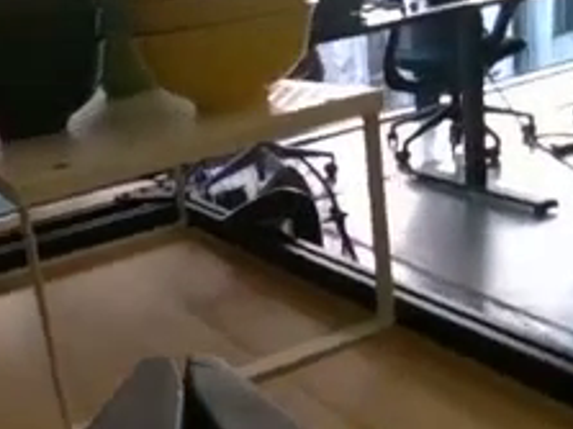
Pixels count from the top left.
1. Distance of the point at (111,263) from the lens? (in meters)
0.747
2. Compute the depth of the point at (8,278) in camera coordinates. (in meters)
0.728
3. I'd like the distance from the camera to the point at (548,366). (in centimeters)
48.0
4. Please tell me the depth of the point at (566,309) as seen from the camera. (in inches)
99.9
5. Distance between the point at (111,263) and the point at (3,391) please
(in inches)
9.3
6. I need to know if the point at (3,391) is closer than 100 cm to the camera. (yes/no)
yes
